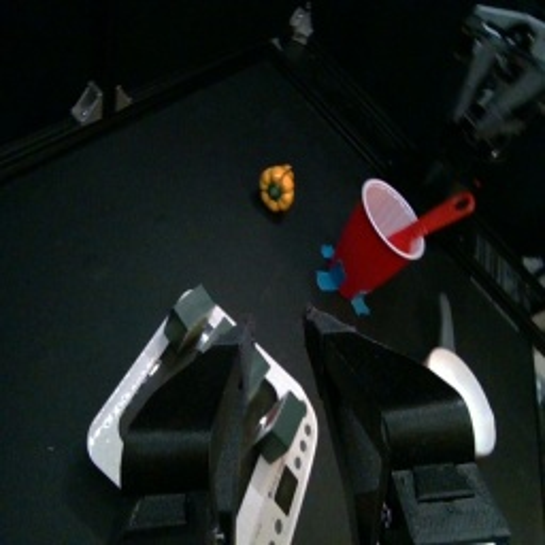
[INFO] camera range to the small orange toy at pixel (277, 190) (centimetres): 49.2
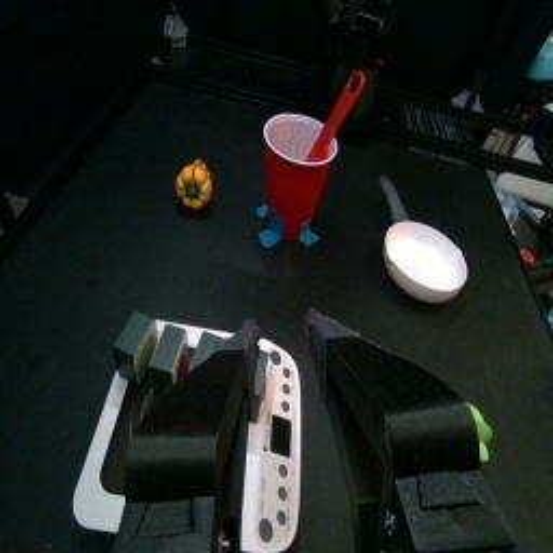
[INFO] camera range to the small yellow-orange toy at pixel (195, 186) (centimetres): 49.6
